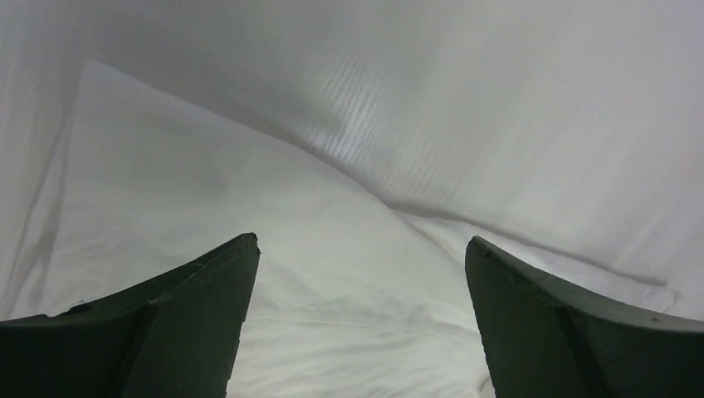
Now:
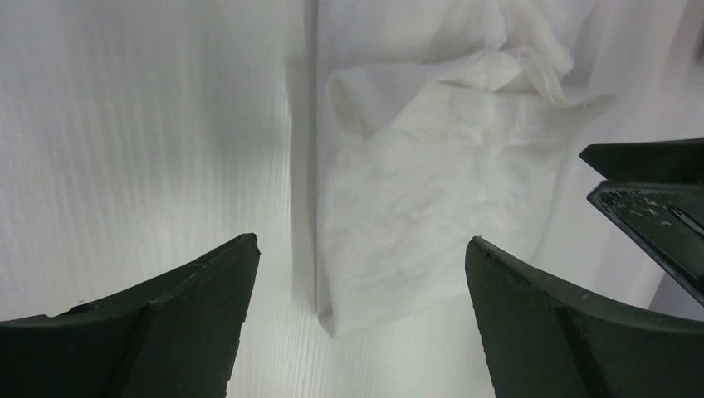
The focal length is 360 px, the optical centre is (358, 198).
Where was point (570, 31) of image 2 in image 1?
out of view
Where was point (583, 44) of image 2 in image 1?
out of view
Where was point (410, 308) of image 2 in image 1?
hidden
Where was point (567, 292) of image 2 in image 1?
on the gripper
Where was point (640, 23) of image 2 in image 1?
out of view
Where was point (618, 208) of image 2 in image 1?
moved
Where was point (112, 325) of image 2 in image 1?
on the gripper
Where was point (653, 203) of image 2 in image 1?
out of view
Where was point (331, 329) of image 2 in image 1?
hidden
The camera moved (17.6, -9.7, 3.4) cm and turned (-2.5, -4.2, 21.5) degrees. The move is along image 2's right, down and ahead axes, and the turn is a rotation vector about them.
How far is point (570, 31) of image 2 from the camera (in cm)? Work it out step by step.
Match in image 1: out of view, so can't triangulate
Depth by eye ≈ 27.6 cm
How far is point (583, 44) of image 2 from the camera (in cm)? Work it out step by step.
Match in image 1: out of view, so can't triangulate
Depth by eye ≈ 28.8 cm
